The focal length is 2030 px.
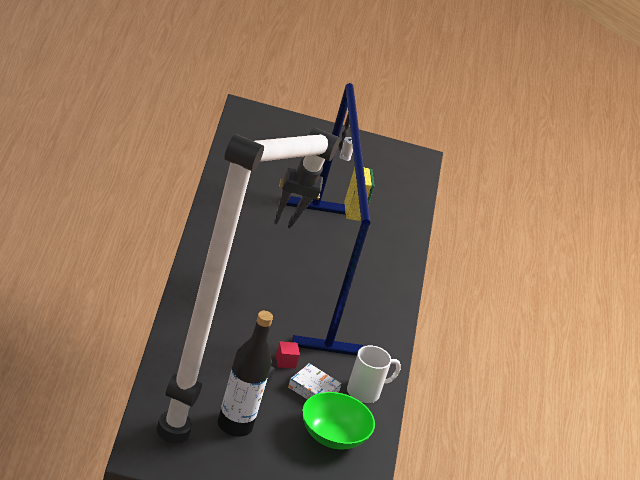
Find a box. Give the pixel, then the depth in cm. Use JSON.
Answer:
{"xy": [313, 382], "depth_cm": 438.0}

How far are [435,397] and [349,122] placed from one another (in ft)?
4.720

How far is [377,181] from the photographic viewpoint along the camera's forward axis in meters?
5.091

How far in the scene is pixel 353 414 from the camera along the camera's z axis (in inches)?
170.58

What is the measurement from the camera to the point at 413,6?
7710 mm

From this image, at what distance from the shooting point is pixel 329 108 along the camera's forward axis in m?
7.011

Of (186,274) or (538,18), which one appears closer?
(186,274)

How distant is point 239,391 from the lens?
4.159 m

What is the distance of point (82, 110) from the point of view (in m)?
6.657

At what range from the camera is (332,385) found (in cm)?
438.7

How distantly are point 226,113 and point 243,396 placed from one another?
1.203 meters

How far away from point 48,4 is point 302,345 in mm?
2972

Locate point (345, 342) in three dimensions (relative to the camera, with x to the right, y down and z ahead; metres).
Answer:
(0.057, 0.229, 4.538)

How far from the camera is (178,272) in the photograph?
461.8 centimetres

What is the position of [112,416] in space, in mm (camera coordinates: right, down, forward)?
(-566, 481, 5537)

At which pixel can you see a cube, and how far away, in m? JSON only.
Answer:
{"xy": [287, 355], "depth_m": 4.418}

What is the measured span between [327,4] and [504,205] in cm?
124.2

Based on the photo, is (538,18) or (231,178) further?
(538,18)
